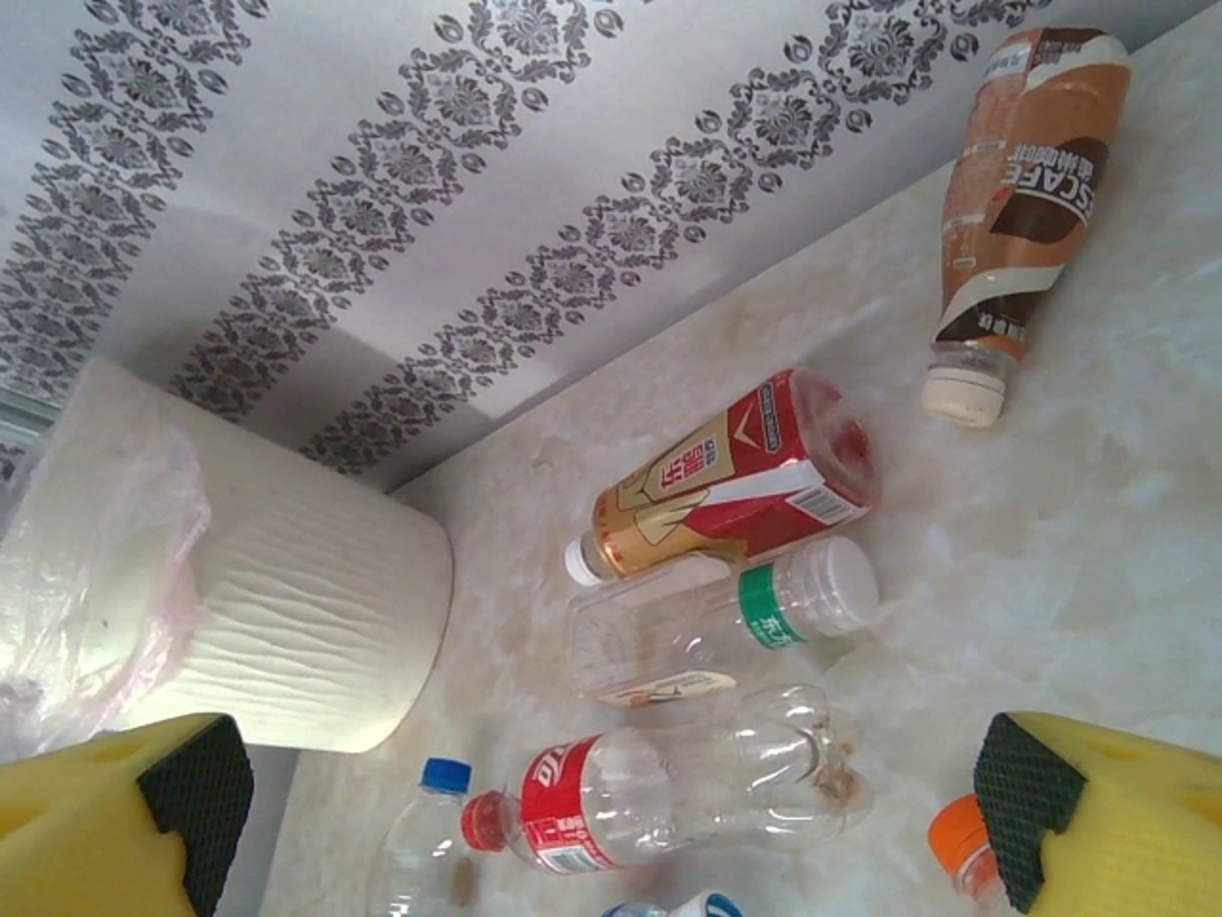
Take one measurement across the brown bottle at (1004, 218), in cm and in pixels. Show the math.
Real size ≈ 5.8 cm
Endpoints: (945, 201), (1084, 243)
Apparent size = √((1084 − 945)² + (243 − 201)²) = 145 px
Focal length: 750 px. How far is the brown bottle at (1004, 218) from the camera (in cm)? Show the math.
Distance from the camera = focal length × real size ÷ apparent size = 750 × 5.8 ÷ 145 = 30.0 cm
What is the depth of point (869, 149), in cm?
42.3
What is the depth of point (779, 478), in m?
0.329
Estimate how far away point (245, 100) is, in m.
0.424
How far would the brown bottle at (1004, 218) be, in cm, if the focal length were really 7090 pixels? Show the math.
Distance from the camera = focal length × real size ÷ apparent size = 7090 × 5.8 ÷ 145 = 283.6 cm
